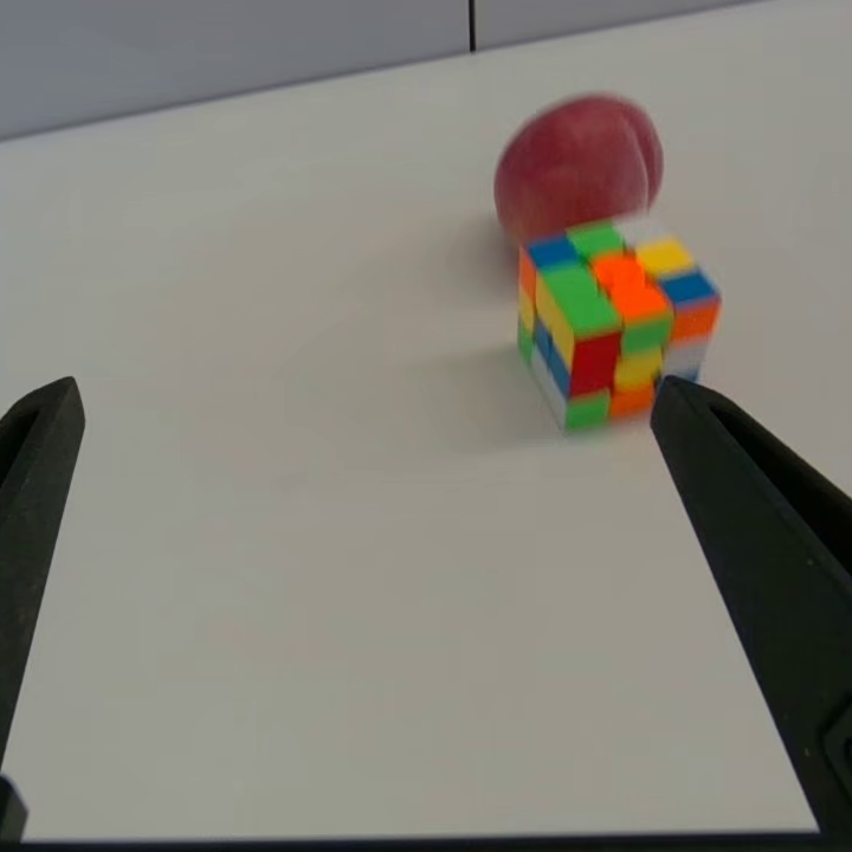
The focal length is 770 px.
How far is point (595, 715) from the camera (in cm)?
24.6
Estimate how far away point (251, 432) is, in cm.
34.6
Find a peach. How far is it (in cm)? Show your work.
Position in the image: (579, 166)
Opposite edges: (494, 186), (659, 140)
Size in pixels = sqrt((659 - 494)^2 + (186 - 140)^2) = 171 px
Real size: about 7.1 cm
Distance = focal length * real size / size in pixels = 770 * 7.1 / 171 = 32.0 cm
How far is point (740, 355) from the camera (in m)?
0.32
